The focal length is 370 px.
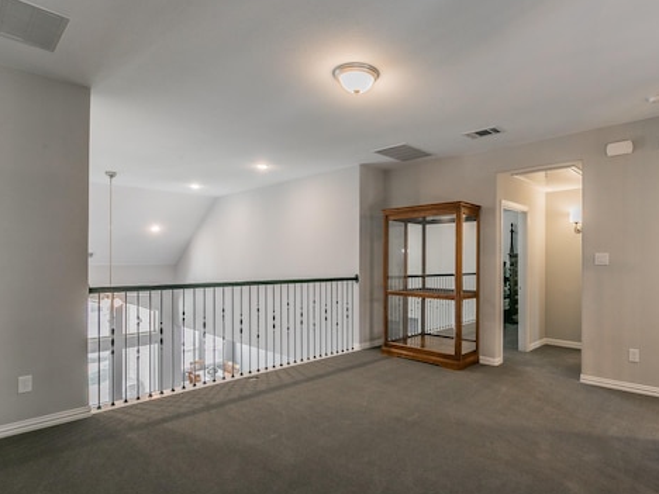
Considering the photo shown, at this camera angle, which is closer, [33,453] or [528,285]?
[33,453]

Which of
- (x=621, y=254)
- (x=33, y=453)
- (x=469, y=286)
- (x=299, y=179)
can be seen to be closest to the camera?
(x=33, y=453)

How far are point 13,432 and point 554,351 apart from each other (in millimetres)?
5766

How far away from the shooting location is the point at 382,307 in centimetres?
546

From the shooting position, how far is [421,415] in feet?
9.55

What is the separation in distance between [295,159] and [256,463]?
3.92 m

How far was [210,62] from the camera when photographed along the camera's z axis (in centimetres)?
282

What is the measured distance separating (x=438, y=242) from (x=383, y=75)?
2589mm

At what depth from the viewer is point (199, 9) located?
7.36 feet

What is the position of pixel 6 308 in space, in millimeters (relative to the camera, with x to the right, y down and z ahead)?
(-2269, 455, 2964)

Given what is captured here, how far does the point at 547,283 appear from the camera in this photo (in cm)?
538

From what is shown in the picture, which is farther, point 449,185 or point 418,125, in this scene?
point 449,185

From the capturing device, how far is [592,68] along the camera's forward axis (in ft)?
8.24

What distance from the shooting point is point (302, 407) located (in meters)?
3.21

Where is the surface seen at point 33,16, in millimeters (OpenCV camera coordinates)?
(-1664, -1313, 2431)

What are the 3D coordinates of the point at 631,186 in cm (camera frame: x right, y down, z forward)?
(298, -59, 335)

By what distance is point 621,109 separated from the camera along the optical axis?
3113 millimetres

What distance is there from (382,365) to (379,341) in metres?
1.03

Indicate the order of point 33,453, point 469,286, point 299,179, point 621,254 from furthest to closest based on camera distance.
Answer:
point 299,179, point 469,286, point 621,254, point 33,453

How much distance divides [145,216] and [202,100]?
18.0ft

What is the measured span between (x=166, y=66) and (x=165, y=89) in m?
0.41

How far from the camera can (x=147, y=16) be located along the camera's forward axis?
2343 millimetres

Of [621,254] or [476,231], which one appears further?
[476,231]
